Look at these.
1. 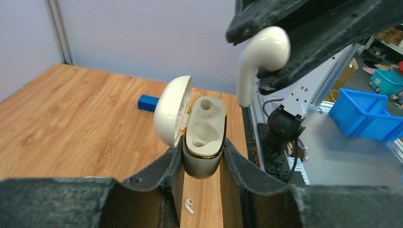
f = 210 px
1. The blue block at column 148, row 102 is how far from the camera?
24.8 inches
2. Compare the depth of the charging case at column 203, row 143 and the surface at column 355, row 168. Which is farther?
The surface at column 355, row 168
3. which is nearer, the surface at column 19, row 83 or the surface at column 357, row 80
The surface at column 19, row 83
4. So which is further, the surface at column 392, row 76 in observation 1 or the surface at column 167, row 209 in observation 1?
The surface at column 392, row 76 in observation 1
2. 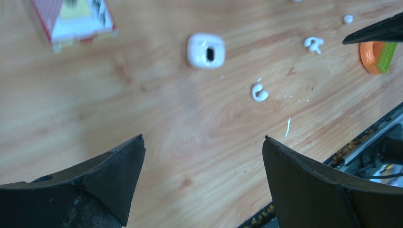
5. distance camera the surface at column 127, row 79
9.8 inches
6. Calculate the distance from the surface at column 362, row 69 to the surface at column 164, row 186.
19.8 inches
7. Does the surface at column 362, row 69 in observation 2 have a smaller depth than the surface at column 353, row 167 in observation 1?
Yes
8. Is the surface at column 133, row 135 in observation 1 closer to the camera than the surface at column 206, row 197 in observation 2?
No
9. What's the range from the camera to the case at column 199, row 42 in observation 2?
10.4 inches
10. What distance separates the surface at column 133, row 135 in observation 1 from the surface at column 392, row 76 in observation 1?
162.8 inches
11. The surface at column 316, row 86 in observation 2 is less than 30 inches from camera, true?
Yes
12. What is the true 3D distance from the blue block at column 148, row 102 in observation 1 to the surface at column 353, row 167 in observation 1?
25.9 inches
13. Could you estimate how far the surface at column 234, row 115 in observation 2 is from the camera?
12.6 inches
